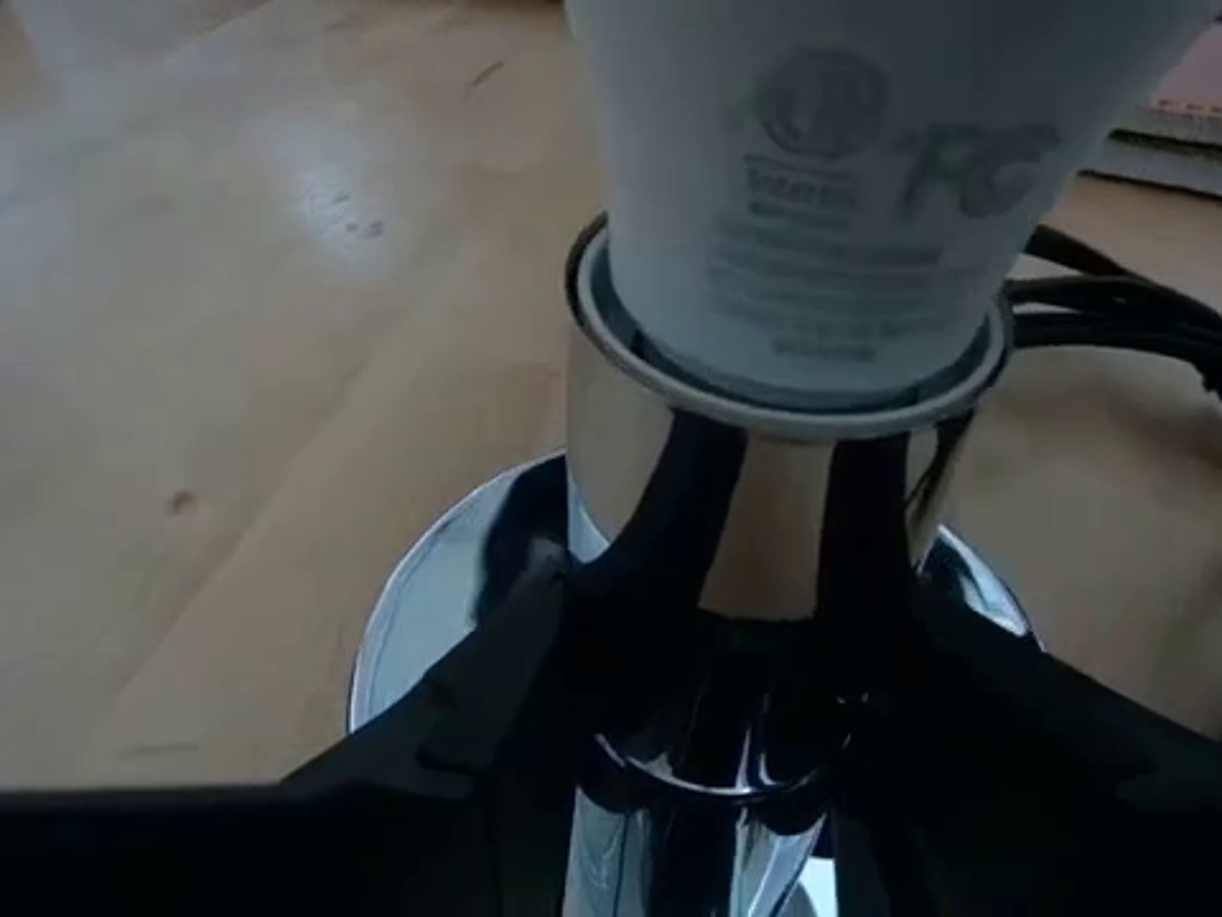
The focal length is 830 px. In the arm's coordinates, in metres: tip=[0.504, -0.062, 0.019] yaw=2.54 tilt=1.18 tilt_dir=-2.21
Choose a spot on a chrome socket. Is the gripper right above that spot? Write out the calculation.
Chrome socket: pixel (775, 587)
Spot straight below the gripper: (708, 698)
Gap right in the picture ≈ 0.000 m
Gap up in the picture ≈ -0.017 m, after correcting for the viewing angle (in raw pixels, the point is above the landing spot)
Picture right, in the arm's axes = (cos(yaw), sin(yaw)) = (cos(2.54), sin(2.54)) = (-0.824, 0.566)
Picture up, in the arm's axes = (-sin(yaw), cos(yaw)) = (-0.566, -0.824)
Move = gap right × picture right + gap up × picture up = 0.000 × (-0.824, 0.566) + (-0.017) × (-0.566, -0.824) = (0.010, 0.014) m
Goal = tip + move = (0.504, -0.062) + (0.010, 0.014) = (0.514, -0.048) m
Distance to move = √(0.010² + 0.014²) = 0.017 m
Lined up (within 0.02 m)? 0.017 < 0.02, so yes
